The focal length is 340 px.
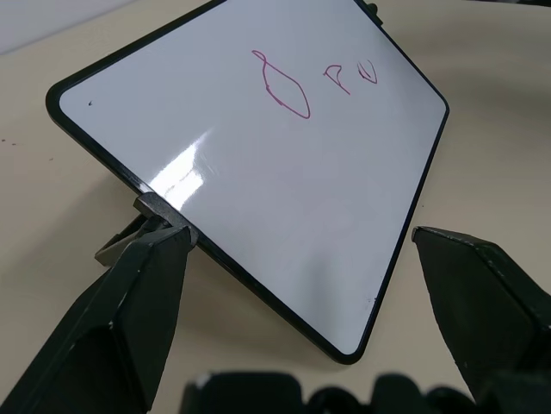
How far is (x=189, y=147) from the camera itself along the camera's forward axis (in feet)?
0.536

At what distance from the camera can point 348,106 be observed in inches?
9.36

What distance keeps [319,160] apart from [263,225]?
0.061 meters

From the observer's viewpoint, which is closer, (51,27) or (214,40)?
(214,40)

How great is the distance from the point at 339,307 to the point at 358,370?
33 mm

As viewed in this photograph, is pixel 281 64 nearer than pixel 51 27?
Yes

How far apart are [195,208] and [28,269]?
14.5 centimetres

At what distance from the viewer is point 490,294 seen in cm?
6.9

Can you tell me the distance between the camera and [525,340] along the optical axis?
0.060 meters

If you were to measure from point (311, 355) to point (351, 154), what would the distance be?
12.5 centimetres

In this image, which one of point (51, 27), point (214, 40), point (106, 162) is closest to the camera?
point (106, 162)

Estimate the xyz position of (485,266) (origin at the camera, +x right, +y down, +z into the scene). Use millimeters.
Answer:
(44, 12, 71)

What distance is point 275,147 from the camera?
0.192 m

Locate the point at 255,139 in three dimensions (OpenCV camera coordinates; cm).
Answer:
(-1.1, -3.8, 18.6)

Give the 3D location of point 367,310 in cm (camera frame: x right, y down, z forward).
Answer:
(5.0, 5.5, 18.4)

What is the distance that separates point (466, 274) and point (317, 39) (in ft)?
0.717

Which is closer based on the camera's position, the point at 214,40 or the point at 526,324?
the point at 526,324

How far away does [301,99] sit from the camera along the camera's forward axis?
0.709ft

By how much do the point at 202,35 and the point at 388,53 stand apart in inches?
6.98

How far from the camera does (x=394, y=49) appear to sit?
0.985 feet

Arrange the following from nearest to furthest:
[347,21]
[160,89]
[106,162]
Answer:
[106,162] → [160,89] → [347,21]

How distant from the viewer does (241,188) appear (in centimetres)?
17.1

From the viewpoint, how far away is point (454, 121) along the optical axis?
0.316 m
